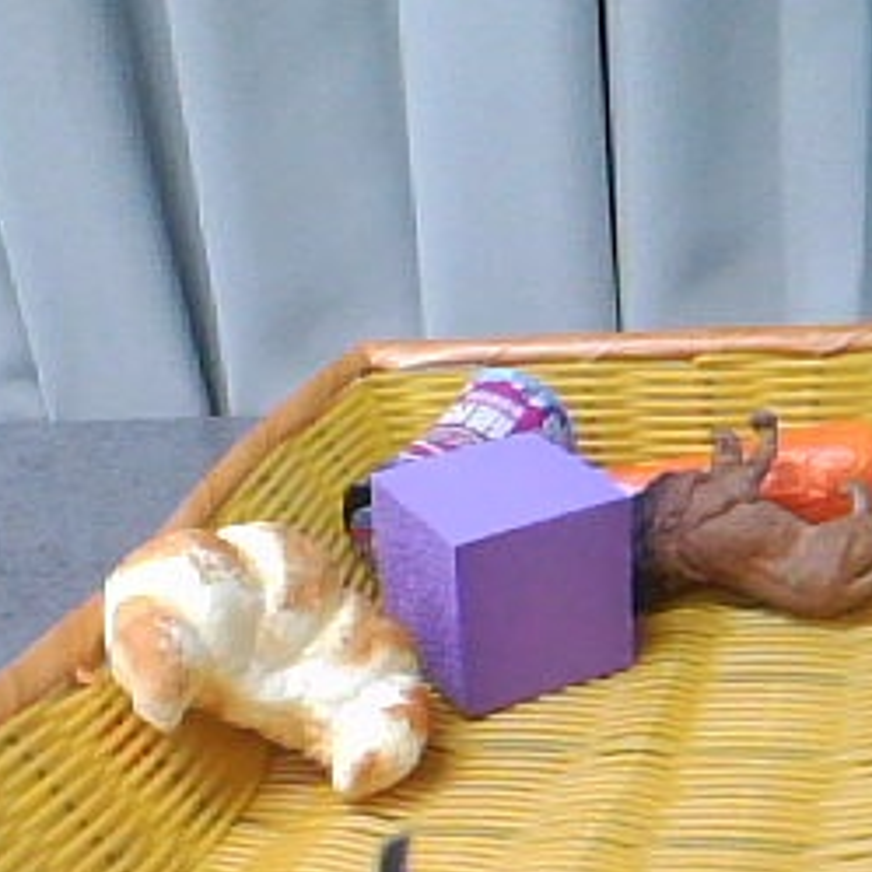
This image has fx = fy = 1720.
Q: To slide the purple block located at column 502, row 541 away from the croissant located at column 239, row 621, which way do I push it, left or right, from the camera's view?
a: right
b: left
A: a
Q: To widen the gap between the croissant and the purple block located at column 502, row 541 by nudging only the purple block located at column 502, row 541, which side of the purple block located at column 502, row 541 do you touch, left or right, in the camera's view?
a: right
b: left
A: b
